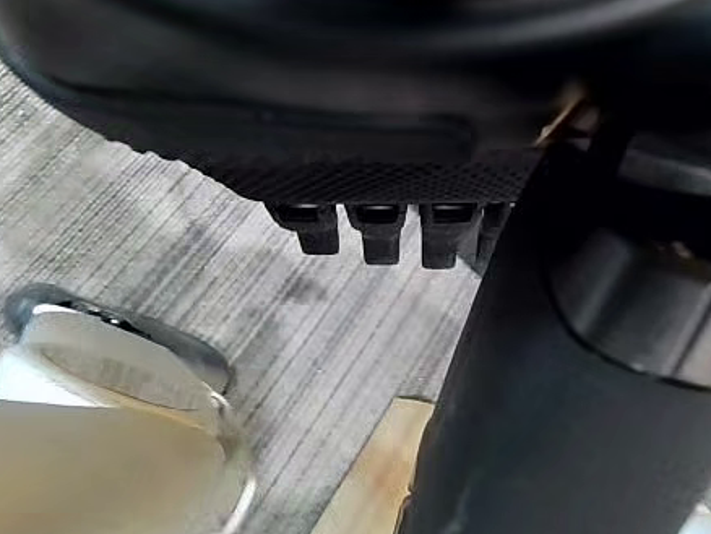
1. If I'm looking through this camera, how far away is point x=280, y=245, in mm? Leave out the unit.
524
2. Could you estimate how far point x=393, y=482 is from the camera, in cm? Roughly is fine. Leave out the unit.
50
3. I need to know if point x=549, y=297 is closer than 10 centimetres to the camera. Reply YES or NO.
YES
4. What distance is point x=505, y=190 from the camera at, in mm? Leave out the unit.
93
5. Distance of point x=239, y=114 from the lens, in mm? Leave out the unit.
61
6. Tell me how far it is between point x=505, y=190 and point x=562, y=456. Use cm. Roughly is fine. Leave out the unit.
5
